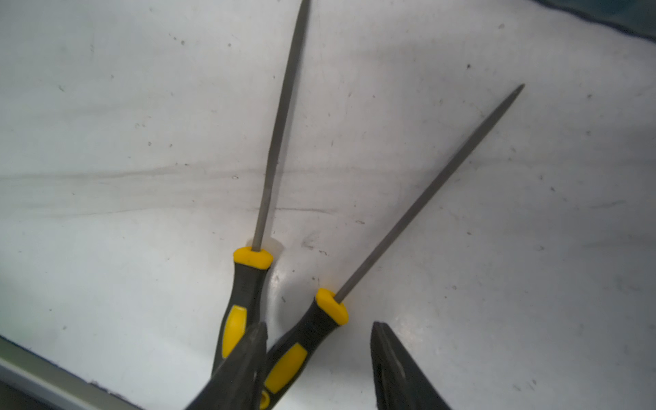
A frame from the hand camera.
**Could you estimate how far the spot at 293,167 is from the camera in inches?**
4.2 inches.

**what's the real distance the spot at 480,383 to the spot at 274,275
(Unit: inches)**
4.1 inches.

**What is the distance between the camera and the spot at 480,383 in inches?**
4.0 inches.

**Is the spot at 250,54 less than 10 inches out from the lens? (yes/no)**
Yes.

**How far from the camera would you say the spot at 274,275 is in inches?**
4.3 inches.

